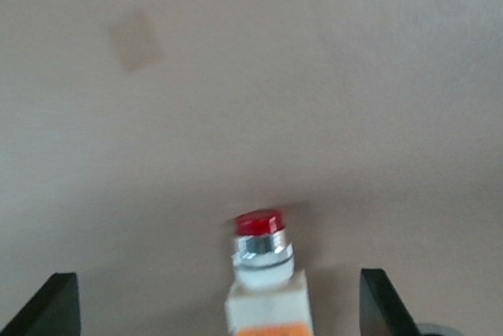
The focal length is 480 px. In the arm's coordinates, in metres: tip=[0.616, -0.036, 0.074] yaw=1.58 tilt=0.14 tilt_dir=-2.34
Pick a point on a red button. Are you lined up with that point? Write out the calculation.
Red button: pixel (263, 222)
Going straight down, the gripper lands at: (242, 234)
Offset right in the picture: about 0.010 m
Offset up in the picture: about 0.005 m
Picture right, in the arm's axes = (cos(yaw), sin(yaw)) = (cos(1.58), sin(1.58)) = (-0.009, 1.000)
Picture up, in the arm's axes = (-sin(yaw), cos(yaw)) = (-1.000, -0.009)
Move = offset right * picture right + offset up * picture up = 0.010 * (-0.009, 1.000) + 0.005 * (-1.000, -0.009) = (-0.005, 0.010) m
Goal = tip + move = (0.616, -0.036) + (-0.005, 0.010) = (0.611, -0.026) m
Distance to move = sqrt((-0.005)^2 + 0.010^2) = 0.011 m
Lined up (within 0.02 m)? 0.011 < 0.02, so yes
